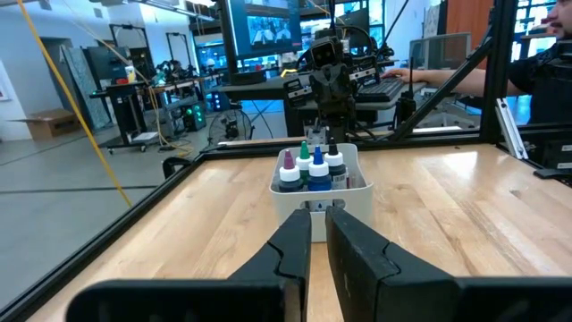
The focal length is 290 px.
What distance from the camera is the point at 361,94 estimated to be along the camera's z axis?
1.02m

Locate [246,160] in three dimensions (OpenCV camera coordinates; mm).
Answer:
(-112, -10, 776)

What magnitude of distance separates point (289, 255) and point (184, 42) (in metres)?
5.60

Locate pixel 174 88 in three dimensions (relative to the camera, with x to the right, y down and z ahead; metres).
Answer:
(-1.598, -1.074, 4.067)

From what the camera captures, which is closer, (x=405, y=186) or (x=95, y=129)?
(x=405, y=186)

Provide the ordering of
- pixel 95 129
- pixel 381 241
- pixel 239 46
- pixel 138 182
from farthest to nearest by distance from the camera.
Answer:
pixel 95 129
pixel 138 182
pixel 239 46
pixel 381 241

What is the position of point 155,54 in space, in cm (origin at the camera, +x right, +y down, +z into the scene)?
(-224.1, -186.8, 487.9)

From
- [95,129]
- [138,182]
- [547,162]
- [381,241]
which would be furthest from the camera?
[95,129]

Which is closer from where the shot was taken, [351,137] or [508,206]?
[508,206]

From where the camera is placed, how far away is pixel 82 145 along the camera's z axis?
4733 mm

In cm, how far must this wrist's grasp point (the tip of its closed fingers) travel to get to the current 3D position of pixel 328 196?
25.8

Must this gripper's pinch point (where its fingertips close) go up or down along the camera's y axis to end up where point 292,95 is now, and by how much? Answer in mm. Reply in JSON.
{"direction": "up", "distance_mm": 155}

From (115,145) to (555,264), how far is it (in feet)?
15.16

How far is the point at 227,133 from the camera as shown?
11.242 ft

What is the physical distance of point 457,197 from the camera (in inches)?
18.85

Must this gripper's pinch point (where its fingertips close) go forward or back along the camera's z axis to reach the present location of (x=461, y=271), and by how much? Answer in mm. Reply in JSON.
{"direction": "forward", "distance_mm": 215}

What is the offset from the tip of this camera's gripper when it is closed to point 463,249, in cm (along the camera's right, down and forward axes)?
(20.9, 8.7, 24.9)

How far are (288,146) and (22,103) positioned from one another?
609.0cm

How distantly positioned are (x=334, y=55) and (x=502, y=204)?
0.38 metres

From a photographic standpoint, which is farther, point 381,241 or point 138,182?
point 138,182

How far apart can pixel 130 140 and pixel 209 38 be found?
2.27 metres

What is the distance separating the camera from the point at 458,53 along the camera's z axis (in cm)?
327.5

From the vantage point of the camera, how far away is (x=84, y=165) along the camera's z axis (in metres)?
3.72

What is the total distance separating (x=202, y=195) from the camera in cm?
59.8

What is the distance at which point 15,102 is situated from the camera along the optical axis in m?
4.78

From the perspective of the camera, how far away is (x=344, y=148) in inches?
19.70

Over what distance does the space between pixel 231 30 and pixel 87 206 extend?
89.67 inches
